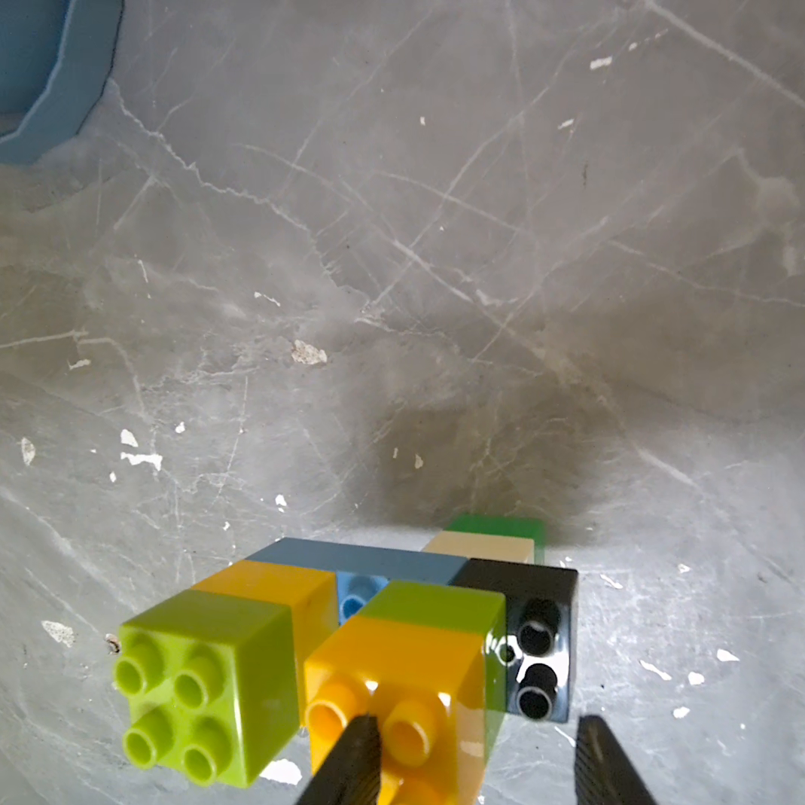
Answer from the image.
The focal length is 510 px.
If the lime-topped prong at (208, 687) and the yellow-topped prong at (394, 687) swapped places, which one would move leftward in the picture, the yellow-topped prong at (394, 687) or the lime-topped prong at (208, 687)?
the yellow-topped prong
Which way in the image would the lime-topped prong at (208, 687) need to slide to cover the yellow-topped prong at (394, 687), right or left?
right
